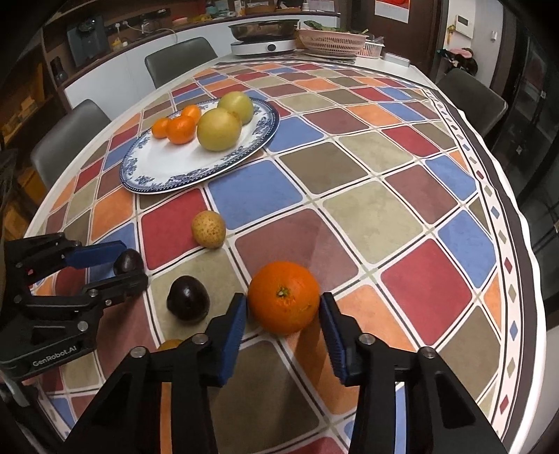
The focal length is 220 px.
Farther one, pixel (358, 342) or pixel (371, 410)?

pixel (358, 342)

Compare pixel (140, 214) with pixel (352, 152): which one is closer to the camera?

pixel (140, 214)

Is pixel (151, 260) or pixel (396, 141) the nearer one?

pixel (151, 260)

